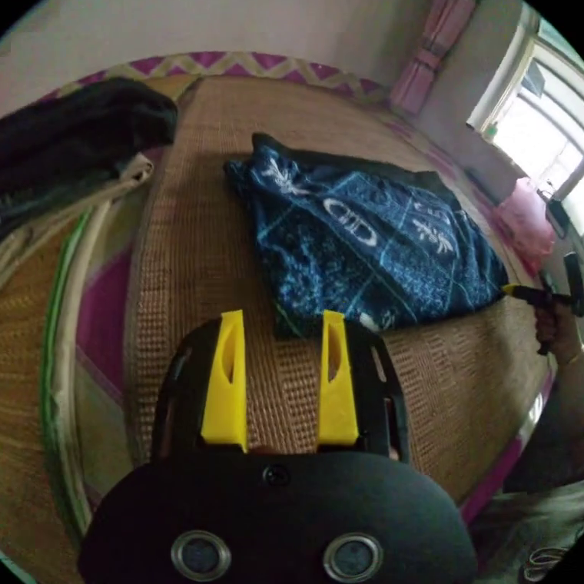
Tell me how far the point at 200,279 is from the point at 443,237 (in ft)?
1.48

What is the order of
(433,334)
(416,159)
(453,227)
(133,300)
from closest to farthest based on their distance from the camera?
(133,300) → (433,334) → (453,227) → (416,159)

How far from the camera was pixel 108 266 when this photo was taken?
210mm

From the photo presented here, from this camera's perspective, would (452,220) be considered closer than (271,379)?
No

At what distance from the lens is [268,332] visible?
216 millimetres

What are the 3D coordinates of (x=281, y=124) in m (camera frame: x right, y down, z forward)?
(-0.028, -0.503, 0.540)

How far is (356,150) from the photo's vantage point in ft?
1.83

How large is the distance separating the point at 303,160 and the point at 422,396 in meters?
0.48

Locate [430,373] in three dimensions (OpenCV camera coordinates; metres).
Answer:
(0.187, 0.104, 0.241)

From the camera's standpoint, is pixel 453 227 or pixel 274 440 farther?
pixel 453 227

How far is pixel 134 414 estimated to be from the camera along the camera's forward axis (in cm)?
14.0

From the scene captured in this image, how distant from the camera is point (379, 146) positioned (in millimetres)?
652

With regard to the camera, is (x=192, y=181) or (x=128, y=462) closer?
(x=128, y=462)

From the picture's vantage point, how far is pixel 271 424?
0.17 metres

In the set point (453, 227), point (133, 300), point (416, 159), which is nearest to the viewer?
point (133, 300)

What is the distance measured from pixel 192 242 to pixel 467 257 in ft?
1.68

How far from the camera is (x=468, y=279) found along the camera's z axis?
0.34 meters

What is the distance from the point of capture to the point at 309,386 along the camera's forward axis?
198 mm

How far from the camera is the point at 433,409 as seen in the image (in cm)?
21.6

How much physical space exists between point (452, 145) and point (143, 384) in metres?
2.01

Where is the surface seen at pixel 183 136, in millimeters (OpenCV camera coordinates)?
(-244, -361, 387)

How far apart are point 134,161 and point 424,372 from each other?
1.738ft

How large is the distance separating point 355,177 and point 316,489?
0.47 m
